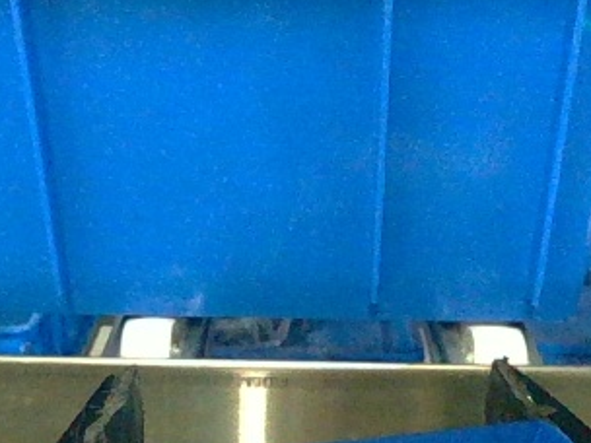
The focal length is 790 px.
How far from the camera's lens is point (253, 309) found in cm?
34.0

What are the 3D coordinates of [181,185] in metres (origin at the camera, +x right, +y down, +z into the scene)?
(-0.046, -0.014, 0.312)

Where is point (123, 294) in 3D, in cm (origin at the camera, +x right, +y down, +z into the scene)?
(-7.5, 3.2, 33.8)

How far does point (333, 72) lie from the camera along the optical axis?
0.290 metres

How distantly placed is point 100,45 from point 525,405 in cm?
23.3

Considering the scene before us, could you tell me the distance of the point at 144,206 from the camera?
0.318 metres

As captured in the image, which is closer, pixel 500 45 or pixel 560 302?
pixel 500 45

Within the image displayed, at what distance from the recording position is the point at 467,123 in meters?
0.300

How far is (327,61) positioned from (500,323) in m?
0.141

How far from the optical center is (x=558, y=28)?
28.4 centimetres

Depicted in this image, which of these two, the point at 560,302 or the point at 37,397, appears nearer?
the point at 37,397

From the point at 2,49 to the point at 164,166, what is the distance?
75 millimetres

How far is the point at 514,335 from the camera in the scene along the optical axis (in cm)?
34.1

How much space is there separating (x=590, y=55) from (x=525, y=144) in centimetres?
3.9

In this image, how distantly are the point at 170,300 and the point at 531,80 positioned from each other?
17.0 cm

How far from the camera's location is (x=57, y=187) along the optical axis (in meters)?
0.315

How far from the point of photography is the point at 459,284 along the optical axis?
1.092ft

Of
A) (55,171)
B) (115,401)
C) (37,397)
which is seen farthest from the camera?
(55,171)

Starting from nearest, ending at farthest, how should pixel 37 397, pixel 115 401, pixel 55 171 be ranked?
pixel 115 401 < pixel 37 397 < pixel 55 171

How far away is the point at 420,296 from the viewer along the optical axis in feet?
1.101

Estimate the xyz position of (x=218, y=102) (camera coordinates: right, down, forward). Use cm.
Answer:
(-2.9, -4.5, 29.6)

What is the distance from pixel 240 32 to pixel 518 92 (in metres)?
0.104
